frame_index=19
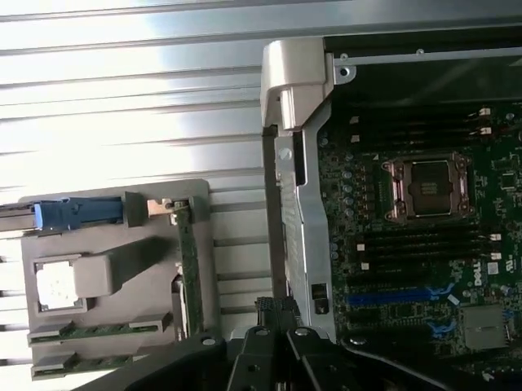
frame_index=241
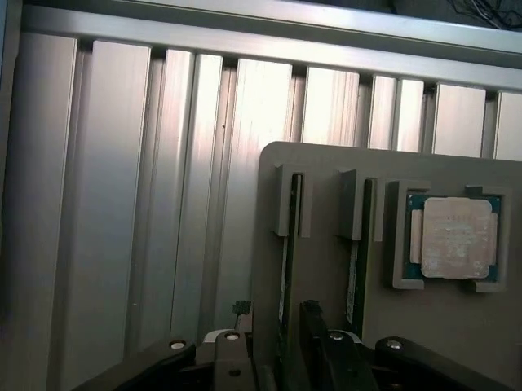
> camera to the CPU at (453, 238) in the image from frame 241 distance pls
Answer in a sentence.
From where the picture was taken, the CPU at (453, 238) in the image from frame 241 is about 16.9 cm away.
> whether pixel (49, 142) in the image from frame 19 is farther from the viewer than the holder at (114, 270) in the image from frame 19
yes
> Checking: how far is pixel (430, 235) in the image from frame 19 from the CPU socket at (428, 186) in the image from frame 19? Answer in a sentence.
The CPU socket at (428, 186) in the image from frame 19 lies at a distance from pixel (430, 235) in the image from frame 19 of about 5.5 cm.
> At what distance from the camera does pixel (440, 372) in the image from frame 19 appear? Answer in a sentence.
In camera coordinates, pixel (440, 372) in the image from frame 19 has a depth of 8.2 cm.
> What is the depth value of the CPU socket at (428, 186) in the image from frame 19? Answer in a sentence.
Measured from the camera, the CPU socket at (428, 186) in the image from frame 19 is 35.7 cm away.
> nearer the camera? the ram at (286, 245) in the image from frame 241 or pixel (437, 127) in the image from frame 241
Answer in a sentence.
Comparing the ram at (286, 245) in the image from frame 241 and pixel (437, 127) in the image from frame 241, the smaller distance from the camera belongs to the ram at (286, 245) in the image from frame 241.
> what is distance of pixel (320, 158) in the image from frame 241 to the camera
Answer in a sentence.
The depth of pixel (320, 158) in the image from frame 241 is 17.7 cm.
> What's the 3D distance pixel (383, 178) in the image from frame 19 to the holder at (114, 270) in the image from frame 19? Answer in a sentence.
The distance from pixel (383, 178) in the image from frame 19 to the holder at (114, 270) in the image from frame 19 is 28.5 cm.
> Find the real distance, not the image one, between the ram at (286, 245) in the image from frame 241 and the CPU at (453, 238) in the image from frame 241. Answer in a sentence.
From the ram at (286, 245) in the image from frame 241 to the CPU at (453, 238) in the image from frame 241 it is 8.9 cm.
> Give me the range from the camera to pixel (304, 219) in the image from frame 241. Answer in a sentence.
The camera is separated from pixel (304, 219) in the image from frame 241 by 15.3 cm.
